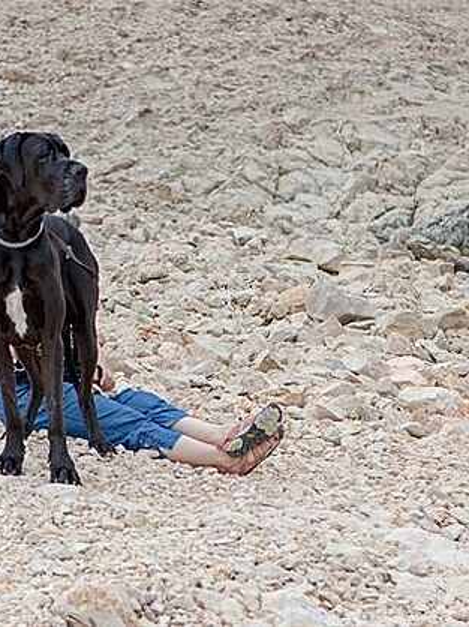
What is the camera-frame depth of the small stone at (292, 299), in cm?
854.7
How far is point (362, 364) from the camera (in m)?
6.992
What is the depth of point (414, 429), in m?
5.855
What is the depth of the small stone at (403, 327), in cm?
801.6
